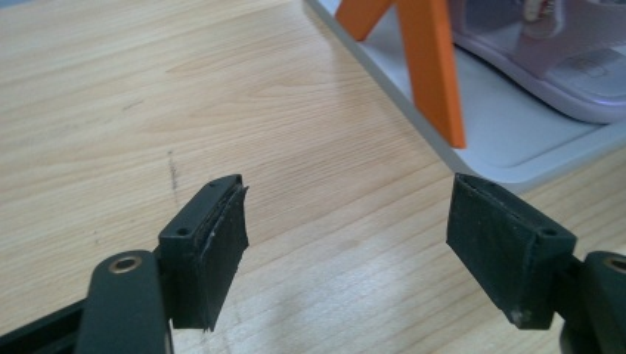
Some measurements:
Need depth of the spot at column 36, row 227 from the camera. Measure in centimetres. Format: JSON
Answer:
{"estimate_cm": 16.5}
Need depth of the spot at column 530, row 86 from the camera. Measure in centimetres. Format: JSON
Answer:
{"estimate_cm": 18.1}
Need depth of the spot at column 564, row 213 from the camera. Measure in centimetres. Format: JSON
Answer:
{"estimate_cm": 15.4}
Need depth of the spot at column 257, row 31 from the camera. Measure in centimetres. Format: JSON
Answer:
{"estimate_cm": 25.8}
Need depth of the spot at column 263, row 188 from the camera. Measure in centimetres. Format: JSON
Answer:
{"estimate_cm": 17.2}
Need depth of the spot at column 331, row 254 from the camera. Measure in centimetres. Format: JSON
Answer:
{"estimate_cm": 14.9}
